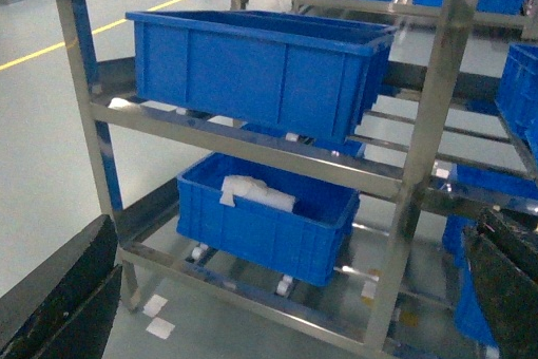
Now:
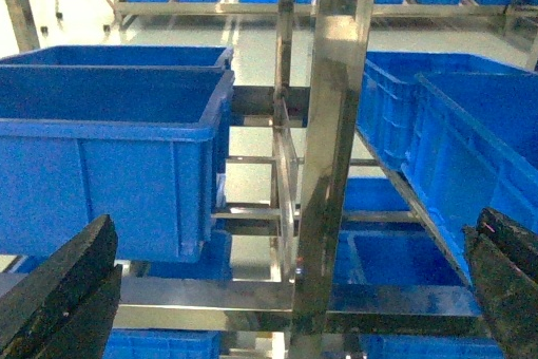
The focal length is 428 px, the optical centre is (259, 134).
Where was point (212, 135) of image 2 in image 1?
[371, 55]
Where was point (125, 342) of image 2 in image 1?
[271, 216]
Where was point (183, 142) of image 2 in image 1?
[351, 54]
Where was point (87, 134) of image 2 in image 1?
[292, 41]
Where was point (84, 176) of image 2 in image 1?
[284, 69]
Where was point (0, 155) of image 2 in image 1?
[238, 49]
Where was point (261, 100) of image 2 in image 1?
[414, 77]
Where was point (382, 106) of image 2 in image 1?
[522, 84]
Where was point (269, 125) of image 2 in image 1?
[417, 99]
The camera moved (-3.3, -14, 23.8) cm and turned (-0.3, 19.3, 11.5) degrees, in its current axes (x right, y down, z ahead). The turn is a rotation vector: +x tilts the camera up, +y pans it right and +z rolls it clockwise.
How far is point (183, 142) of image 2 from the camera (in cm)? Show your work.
Match in image 1: (351, 54)
Lens distortion: small
Corrected for the turn = (351, 54) rotated by (0.3, -19.3, -11.5) degrees = (188, 50)
Shift in y = 50 − 142 = -92 px
Pixels from centre = 50 − 134 = -84 px
Depth = (focal length × move down − pixels from centre × move ahead) ÷ shift = (428 × (-14) − (-84) × 23.8) ÷ (-92) = (-5992 − (-1999.2)) ÷ (-92) = -3992.8 ÷ (-92) = 43.4 cm
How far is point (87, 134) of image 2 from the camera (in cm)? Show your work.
Match in image 1: (292, 41)
Lens distortion: small
Corrected for the turn = (292, 41) rotated by (0.3, -19.3, -11.5) degrees = (125, 45)
Shift in y = 45 − 134 = -89 px
Pixels from centre = 45 − 134 = -89 px
Depth = (focal length × move down − pixels from centre × move ahead) ÷ shift = (428 × (-14) − (-89) × 23.8) ÷ (-89) = (-5992 − (-2118.2)) ÷ (-89) = -3873.8 ÷ (-89) = 43.5 cm
